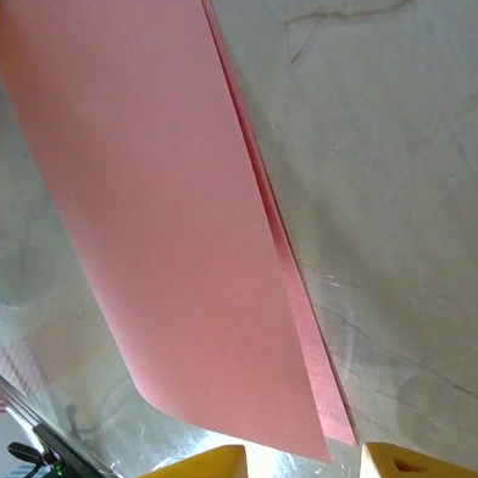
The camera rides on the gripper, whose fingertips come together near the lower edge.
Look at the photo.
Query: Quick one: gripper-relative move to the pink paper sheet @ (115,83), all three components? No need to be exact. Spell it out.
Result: Four centimetres left; seven centimetres up; four centimetres forward.
